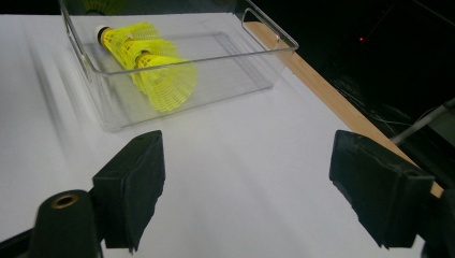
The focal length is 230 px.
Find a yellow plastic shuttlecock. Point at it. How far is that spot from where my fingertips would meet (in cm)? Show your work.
Where the fingertips would meet: at (245, 147), depth ≈ 11.2 cm
Yellow plastic shuttlecock: at (140, 49), depth ≈ 25.6 cm
Ahead = object depth − fingertip depth = 25.6 − 11.2 = 14.4 cm
Right of the fingertips ≈ -10.4 cm
Down from the fingertips ≈ -9.6 cm
Distance = √(ahead² + right² + down²) = √(14.4² + (-10.4)² + (-9.6)²) = 20.2 cm
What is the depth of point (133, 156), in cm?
7.0
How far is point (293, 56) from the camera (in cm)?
49.3
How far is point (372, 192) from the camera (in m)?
0.07
